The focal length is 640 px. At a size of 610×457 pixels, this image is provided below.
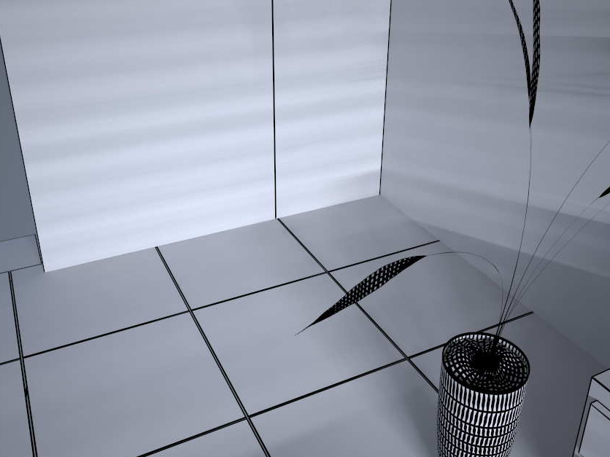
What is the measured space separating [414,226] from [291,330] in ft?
3.20

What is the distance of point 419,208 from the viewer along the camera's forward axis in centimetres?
311

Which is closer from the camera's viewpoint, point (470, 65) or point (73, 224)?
point (470, 65)

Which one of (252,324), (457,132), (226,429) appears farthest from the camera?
(457,132)

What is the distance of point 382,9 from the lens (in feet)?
9.57

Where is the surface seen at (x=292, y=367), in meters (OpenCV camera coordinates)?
(-0.04, 0.48, 2.28)

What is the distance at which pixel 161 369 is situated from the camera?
2.28 meters

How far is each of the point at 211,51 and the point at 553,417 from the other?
6.14 feet

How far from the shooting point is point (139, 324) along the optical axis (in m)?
2.48

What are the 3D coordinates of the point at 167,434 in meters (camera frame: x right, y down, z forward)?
(-0.42, 0.62, 2.03)

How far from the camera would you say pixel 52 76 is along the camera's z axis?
95.4 inches

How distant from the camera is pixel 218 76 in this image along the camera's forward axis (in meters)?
2.71

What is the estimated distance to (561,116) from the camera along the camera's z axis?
217 cm

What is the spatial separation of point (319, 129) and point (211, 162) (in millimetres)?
553

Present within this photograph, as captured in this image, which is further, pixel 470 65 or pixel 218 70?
pixel 218 70

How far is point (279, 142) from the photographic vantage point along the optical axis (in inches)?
118

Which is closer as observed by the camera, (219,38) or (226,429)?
(226,429)

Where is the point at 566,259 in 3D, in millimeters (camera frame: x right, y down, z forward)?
(943, 110, 2317)

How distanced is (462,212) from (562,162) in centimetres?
65

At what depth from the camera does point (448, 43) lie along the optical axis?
2618 millimetres

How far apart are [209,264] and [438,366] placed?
3.58ft

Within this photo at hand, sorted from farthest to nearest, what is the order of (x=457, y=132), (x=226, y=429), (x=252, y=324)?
(x=457, y=132)
(x=252, y=324)
(x=226, y=429)

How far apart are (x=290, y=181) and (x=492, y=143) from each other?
1024 millimetres
